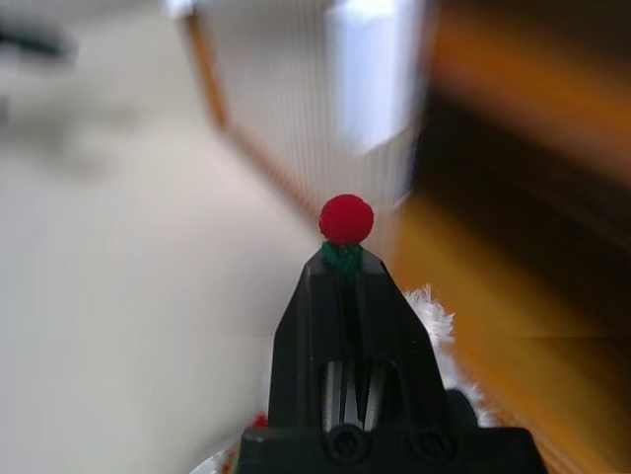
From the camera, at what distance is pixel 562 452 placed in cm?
20.4

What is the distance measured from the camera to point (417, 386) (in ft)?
0.220

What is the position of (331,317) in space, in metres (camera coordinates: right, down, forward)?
(0.004, 0.016, 0.078)

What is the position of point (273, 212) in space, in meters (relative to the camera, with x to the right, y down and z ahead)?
(-0.032, -0.020, 0.339)

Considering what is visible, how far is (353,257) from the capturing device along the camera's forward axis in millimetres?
93

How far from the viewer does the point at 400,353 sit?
7.2 cm

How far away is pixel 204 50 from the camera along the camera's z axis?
1.018 ft

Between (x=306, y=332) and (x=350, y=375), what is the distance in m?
0.012

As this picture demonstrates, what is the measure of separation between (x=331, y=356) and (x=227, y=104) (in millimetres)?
314

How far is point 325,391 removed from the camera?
2.67 inches

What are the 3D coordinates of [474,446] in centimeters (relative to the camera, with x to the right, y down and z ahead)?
(2.5, 3.2, 5.8)

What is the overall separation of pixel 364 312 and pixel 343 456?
0.027 meters

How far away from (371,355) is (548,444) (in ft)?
0.683

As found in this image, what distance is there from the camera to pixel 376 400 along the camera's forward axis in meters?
0.073

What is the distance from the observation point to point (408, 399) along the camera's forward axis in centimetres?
6.6

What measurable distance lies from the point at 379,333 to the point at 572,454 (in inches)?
7.88

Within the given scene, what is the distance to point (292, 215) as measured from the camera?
33.5 centimetres
